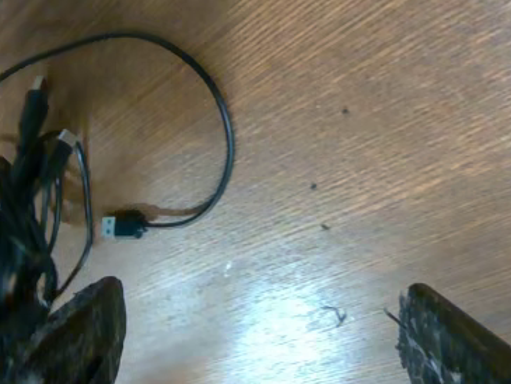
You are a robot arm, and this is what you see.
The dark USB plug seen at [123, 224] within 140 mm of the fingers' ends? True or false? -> false
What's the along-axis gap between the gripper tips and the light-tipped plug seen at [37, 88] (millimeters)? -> 177 mm
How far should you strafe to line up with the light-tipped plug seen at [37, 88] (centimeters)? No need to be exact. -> left 13 cm
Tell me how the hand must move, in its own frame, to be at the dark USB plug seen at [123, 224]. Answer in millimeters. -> left 89 mm; down 93 mm; forward 157 mm
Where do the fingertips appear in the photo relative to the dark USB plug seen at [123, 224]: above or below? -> below
